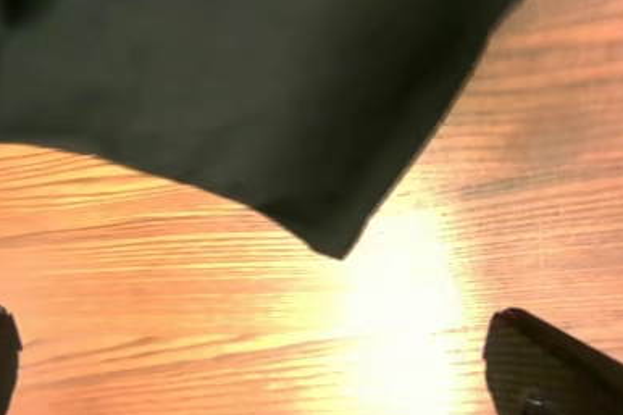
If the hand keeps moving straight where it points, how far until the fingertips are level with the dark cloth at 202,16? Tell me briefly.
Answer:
Roughly 20.3 cm.
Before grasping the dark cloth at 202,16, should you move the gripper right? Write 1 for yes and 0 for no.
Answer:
0
